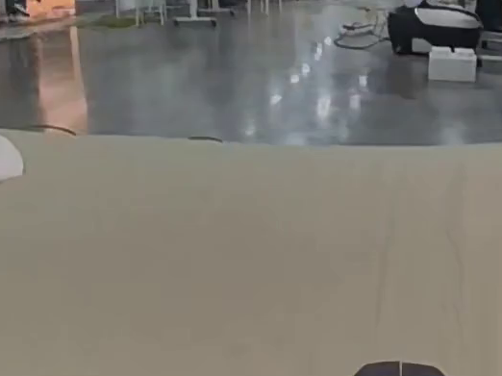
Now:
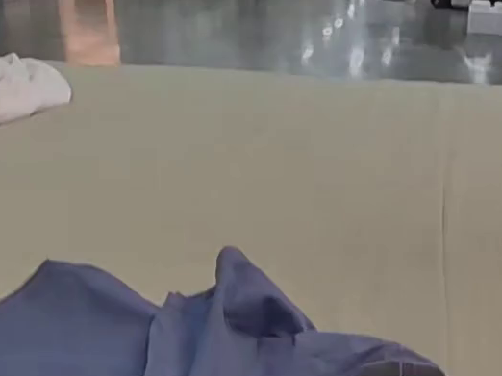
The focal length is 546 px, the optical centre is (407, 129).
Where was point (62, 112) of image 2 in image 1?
[16, 185]
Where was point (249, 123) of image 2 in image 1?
[195, 197]
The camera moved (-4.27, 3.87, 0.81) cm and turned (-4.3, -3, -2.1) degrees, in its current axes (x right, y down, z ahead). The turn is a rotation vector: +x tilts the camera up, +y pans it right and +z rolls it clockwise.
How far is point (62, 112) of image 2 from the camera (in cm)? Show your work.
Match in image 1: (16, 185)
Lens distortion: too large to triangulate
Estimated depth ≈ 77.7 cm
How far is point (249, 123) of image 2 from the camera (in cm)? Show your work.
Match in image 1: (195, 197)
Lens distortion: too large to triangulate
Estimated depth ≈ 77.1 cm
